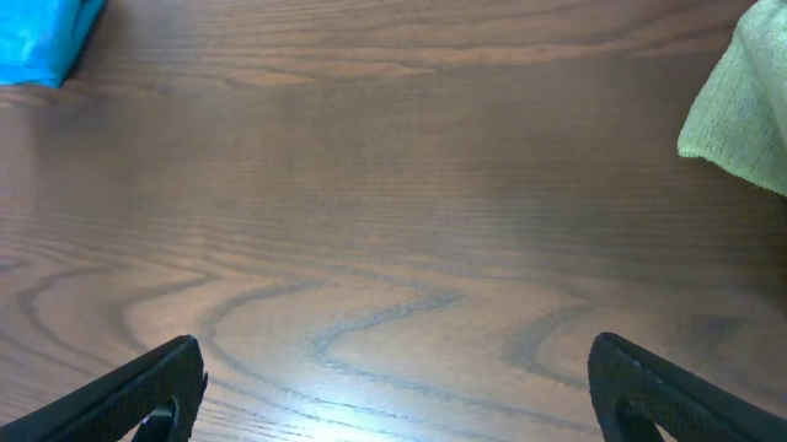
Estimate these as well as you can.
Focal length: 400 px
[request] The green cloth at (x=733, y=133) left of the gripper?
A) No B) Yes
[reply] A) No
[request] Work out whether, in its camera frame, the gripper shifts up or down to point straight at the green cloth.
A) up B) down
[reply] A) up
